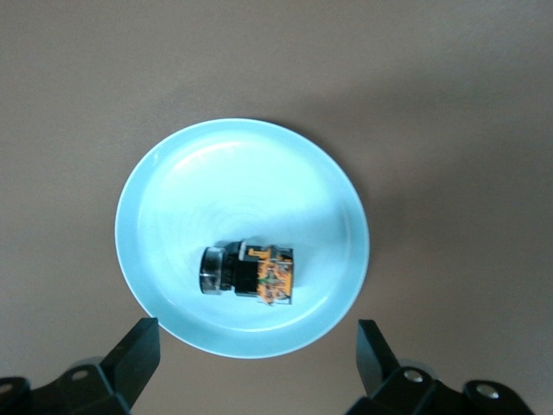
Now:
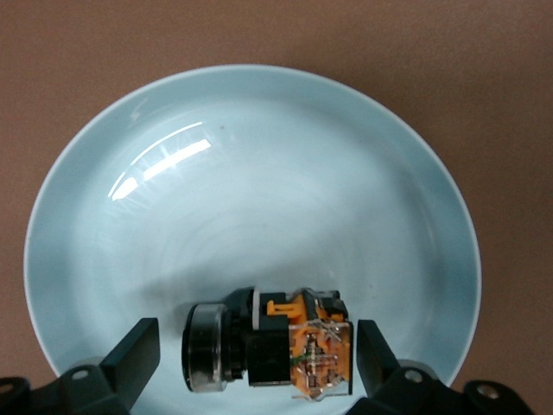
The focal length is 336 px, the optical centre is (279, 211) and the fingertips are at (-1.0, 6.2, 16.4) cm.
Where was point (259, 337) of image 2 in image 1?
[242, 264]
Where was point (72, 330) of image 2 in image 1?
[136, 258]
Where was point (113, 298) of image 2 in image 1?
[160, 240]
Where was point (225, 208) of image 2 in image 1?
[231, 193]
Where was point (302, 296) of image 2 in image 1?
[270, 249]
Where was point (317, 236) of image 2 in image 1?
[283, 214]
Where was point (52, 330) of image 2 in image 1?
[127, 257]
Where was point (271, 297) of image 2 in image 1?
[252, 247]
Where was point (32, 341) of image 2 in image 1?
[117, 267]
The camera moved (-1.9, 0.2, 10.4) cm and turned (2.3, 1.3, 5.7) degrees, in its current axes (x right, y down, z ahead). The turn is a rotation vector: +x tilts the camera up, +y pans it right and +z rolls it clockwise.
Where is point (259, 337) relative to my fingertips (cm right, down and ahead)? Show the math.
In image 1: (242, 264)
Lens distortion: small
Without the rotation = (242, 264) rotated by (-2.3, -1.3, -5.7) degrees = (240, 282)
Shift in y = 282 − 337 = -55 px
Pixels from centre = 282 − 211 = 71 px
Depth = (focal length × move down − pixels from centre × move ahead) ÷ shift = (336 × 0.2 − 71 × 10.4) ÷ (-55) = (67.2 − 738.4) ÷ (-55) = -671.2 ÷ (-55) = 12.2 cm
Right of the camera = (x − centre x) × depth ÷ focal length = (259 − 279) × 12.2 ÷ 336 = -0.7 cm
Down from the camera = (y − centre y) × depth ÷ focal length = (337 − 211) × 12.2 ÷ 336 = 4.6 cm
From the fingertips = (right, down, depth) − fingertips = (-0.7, 4.6, 12.2) − (-1.0, 6.2, 16.4) = (0.3, -1.6, -4.2) cm
Between the fingers? no
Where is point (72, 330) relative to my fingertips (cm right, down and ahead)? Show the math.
In image 1: (136, 258)
Lens distortion: small
Without the rotation = (136, 258) rotated by (-2.3, -1.3, -5.7) degrees = (132, 287)
Shift in x = 132 − 72 = 60 px
Pixels from centre = 132 − 279 = -147 px
Depth = (focal length × move right − pixels from centre × move ahead) ÷ shift = (336 × (-1.9) − (-147) × 10.4) ÷ 60 = (-638.4 − (-1528.8)) ÷ 60 = 890.4 ÷ 60 = 14.8 cm
Right of the camera ≈ -9.2 cm
Down from the camera ≈ 5.4 cm
From the fingertips = (right, down, depth) − fingertips = (-9.2, 5.4, 14.8) − (-1.0, 6.2, 16.4) = (-8.2, -0.8, -1.6) cm
Between the fingers? no
